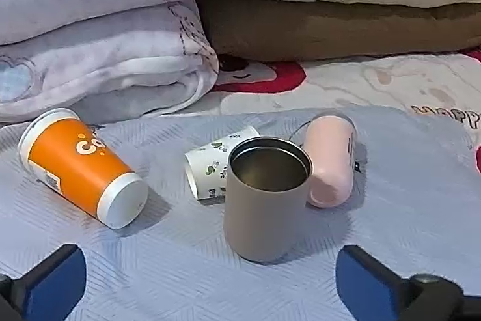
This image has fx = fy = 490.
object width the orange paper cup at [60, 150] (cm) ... 7.0
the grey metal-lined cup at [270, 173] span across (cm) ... 7.1
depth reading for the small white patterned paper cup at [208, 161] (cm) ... 50.7
